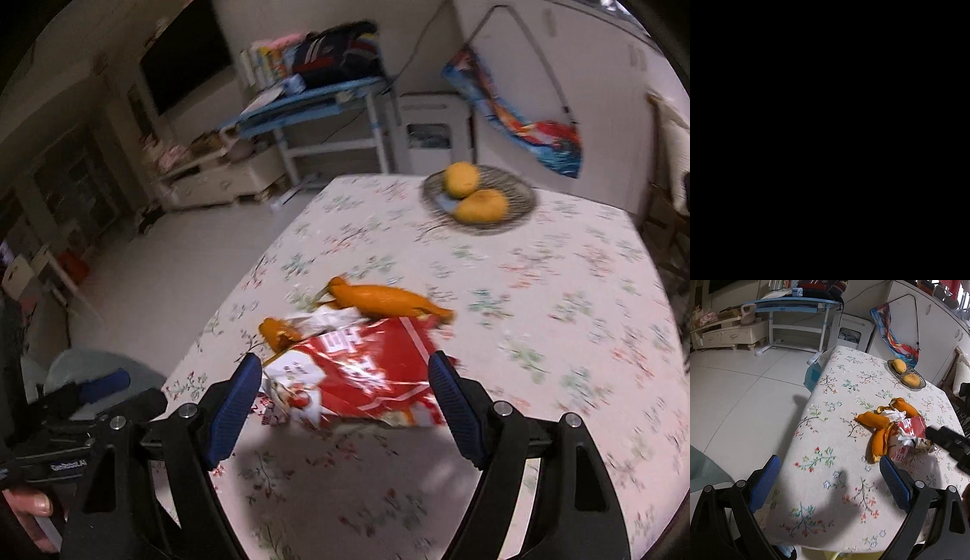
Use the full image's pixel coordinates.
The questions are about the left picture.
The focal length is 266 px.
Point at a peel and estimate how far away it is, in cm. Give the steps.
Position in the image: (380, 299)
Endpoints: (327, 291), (454, 316)
Apparent size = √((454 - 327)² + (316 - 291)²) = 129 px
Actual size ≈ 9.8 cm
Distance = focal length · actual size / apparent size = 266 · 9.8 / 129 = 20.2 cm
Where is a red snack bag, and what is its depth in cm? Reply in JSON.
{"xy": [357, 370], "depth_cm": 15.2}
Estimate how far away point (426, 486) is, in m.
0.119
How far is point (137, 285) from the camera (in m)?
1.375
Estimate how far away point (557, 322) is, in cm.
16.3
